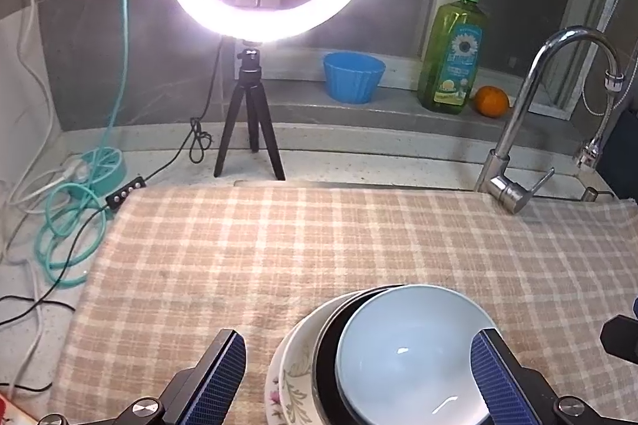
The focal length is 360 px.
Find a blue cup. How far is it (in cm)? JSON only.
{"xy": [354, 75], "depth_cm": 55.7}
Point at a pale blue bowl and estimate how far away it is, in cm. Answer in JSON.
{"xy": [413, 364], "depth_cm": 23.0}
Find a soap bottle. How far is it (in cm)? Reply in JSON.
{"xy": [455, 46], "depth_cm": 54.5}
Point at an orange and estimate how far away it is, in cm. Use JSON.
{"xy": [490, 100], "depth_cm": 64.3}
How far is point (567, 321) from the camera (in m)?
0.407
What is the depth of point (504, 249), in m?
0.479
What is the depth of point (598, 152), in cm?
52.3
